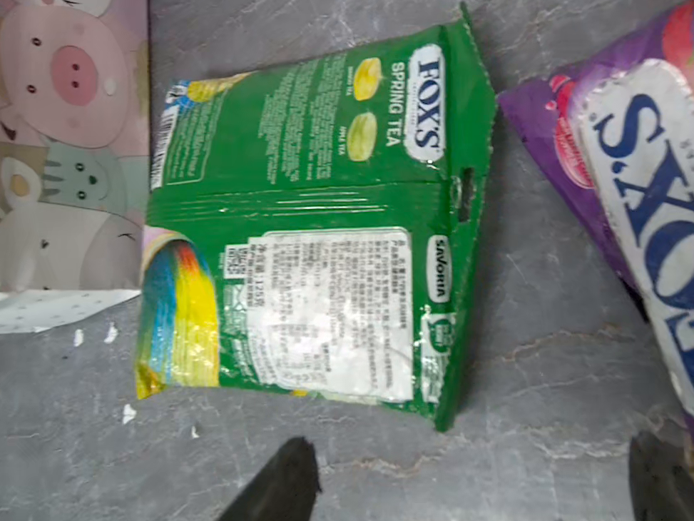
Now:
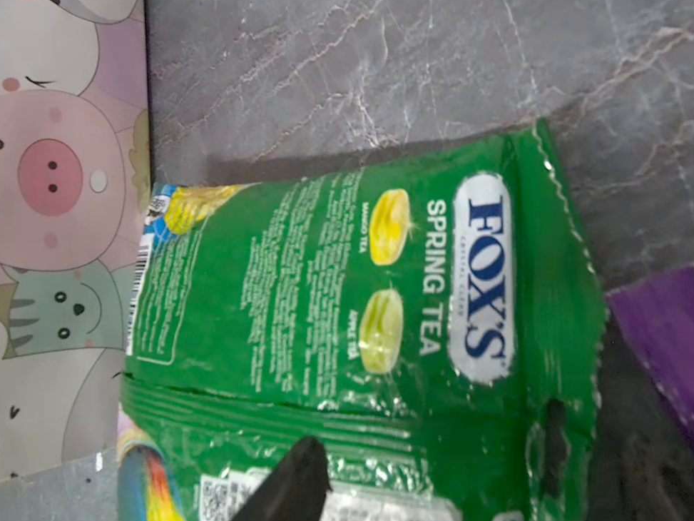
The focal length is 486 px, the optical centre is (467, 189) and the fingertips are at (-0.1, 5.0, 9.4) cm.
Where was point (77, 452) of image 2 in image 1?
[90, 287]
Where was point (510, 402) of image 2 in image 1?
[441, 171]
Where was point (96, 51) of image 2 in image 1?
out of view
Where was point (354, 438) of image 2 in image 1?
[342, 201]
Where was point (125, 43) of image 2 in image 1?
out of view
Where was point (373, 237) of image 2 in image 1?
[356, 85]
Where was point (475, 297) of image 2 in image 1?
[421, 114]
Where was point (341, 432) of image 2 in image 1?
[333, 199]
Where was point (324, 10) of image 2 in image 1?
out of view
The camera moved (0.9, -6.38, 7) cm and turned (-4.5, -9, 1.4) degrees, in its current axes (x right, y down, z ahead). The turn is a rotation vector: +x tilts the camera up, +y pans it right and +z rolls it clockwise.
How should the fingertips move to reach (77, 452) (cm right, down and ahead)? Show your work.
Match in image 1: (90, 287)
Lens distortion: small
Corrected for the turn = (90, 287) rotated by (4.5, 9, -1.4) degrees = (205, 247)
Disparity in y = 247 − 452 = -205 px
Pixels from centre = 247 − 189 = 58 px
Depth = (focal length × move down − pixels from centre × move ahead) ÷ disparity = (486 × (-6.38) − 58 × 7) ÷ (-205) = (-3100.68 − 406) ÷ (-205) = -3506.68 ÷ (-205) = 17.1 cm
Right of the camera ≈ -13.8 cm
Down from the camera ≈ 8.7 cm
Offset = (right, down, depth) − fingertips = (-13.8, 8.7, 17.1) − (-0.1, 5.0, 9.4) = (-13.7, 3.7, 7.7) cm
Would closing now pinch that exact spot? no
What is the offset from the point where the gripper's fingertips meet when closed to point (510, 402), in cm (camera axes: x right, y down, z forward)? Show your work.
Match in image 1: (441, 171)
Lens distortion: small
Corrected for the turn = (441, 171) rotated by (4.5, 9, -1.4) degrees = (517, 132)
Disparity in y = 132 − 402 = -270 px
Pixels from centre = 132 − 189 = -57 px
Depth = (focal length × move down − pixels from centre × move ahead) ÷ disparity = (486 × (-6.38) − (-57) × 7) ÷ (-270) = (-3100.68 − (-399)) ÷ (-270) = -2701.68 ÷ (-270) = 10.0 cm
Right of the camera ≈ 0.9 cm
Down from the camera ≈ 4.1 cm
Offset = (right, down, depth) − fingertips = (0.9, 4.1, 10.0) − (-0.1, 5.0, 9.4) = (1.0, -0.9, 0.6) cm
Would closing now pinch that exact spot? maybe
